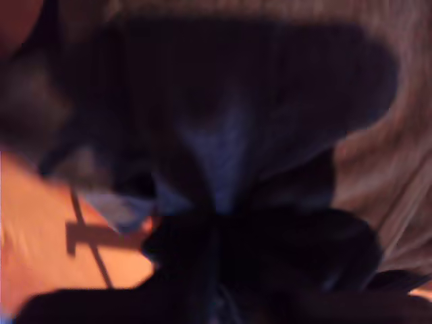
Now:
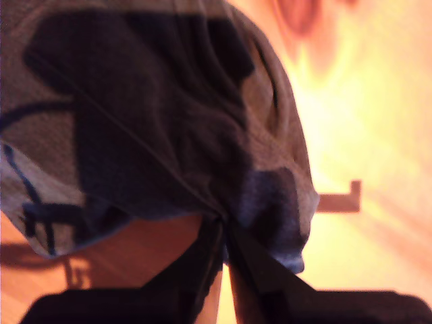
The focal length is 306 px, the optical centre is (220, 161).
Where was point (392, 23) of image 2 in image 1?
out of view
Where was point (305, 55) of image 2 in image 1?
out of view
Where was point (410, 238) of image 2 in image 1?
out of view
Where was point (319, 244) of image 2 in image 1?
out of view
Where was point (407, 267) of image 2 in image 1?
out of view
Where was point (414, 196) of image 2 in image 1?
out of view
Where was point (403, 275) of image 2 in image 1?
out of view
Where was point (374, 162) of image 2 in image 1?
out of view
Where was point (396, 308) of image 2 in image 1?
on the gripper
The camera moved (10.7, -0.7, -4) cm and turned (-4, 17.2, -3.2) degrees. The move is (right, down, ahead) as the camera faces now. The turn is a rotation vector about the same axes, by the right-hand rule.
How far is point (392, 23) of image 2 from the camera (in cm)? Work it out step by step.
In image 1: out of view, so can't triangulate
Depth ≈ 16.3 cm
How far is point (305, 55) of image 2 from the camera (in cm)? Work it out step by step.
In image 1: out of view, so can't triangulate
Depth ≈ 16.5 cm
